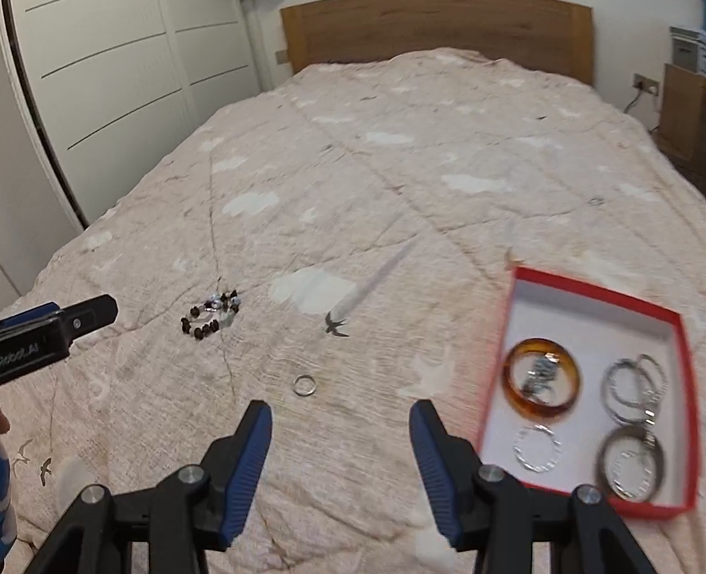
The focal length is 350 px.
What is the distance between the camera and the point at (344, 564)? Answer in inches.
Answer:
That's 6.9 in.
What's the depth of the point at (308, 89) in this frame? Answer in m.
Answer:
About 1.179 m.
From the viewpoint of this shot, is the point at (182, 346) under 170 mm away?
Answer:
No
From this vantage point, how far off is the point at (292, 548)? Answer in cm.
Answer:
The point at (292, 548) sits about 18.9 cm away.
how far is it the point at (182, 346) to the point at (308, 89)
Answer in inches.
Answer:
Just about 46.6 in.
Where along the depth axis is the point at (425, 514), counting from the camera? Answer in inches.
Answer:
Somewhere near 7.6 in.
